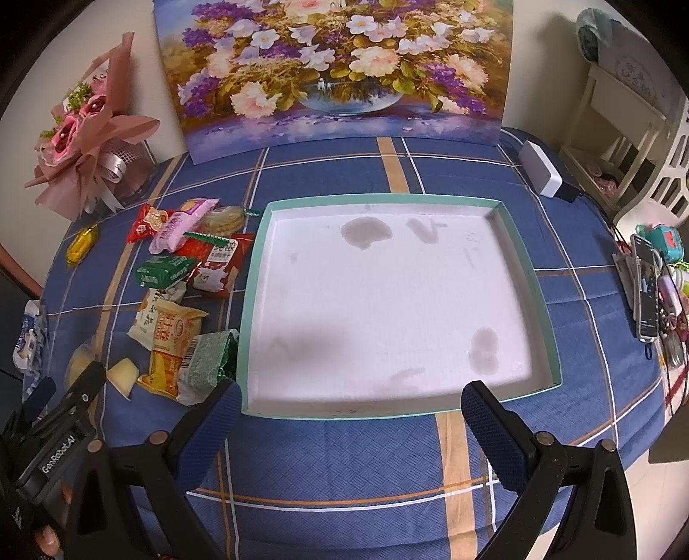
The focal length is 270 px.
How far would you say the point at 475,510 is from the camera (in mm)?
162

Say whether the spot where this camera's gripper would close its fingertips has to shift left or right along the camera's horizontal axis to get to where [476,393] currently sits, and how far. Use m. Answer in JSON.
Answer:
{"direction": "right", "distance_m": 0.047}

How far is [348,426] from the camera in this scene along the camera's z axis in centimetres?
20.7

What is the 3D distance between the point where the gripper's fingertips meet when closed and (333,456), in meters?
0.115

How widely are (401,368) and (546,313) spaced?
0.522 feet

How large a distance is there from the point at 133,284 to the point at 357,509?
0.390 metres

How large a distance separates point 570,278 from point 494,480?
10.52 inches

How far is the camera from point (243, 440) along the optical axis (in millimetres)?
202

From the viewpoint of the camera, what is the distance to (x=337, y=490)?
0.597ft

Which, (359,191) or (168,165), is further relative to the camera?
(168,165)

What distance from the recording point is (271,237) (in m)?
0.292

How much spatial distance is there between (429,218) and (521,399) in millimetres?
229

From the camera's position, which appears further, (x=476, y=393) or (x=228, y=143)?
(x=228, y=143)

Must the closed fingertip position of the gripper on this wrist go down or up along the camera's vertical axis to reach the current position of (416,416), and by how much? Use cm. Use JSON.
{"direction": "down", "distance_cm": 6.1}

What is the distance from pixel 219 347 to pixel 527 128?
29.27 inches

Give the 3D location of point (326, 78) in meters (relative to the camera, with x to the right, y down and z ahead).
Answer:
(-0.035, -0.352, 0.303)

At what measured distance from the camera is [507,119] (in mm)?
418

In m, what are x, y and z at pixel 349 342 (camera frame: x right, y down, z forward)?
(0.001, 0.035, 0.238)

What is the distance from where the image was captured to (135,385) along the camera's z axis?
0.732 feet

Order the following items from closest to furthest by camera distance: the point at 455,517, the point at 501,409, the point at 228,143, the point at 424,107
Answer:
the point at 501,409, the point at 455,517, the point at 424,107, the point at 228,143

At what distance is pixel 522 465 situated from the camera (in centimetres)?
5.3

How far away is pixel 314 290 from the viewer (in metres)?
0.262

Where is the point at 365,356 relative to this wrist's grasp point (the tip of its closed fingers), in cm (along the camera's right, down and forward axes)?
(1.4, 1.1, 10.3)

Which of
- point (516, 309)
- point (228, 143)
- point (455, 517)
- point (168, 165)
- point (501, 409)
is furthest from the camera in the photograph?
point (168, 165)

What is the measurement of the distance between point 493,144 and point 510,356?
40.8 centimetres

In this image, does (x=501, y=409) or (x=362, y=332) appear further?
(x=362, y=332)

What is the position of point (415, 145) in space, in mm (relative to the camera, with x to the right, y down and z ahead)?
(113, -265, 378)
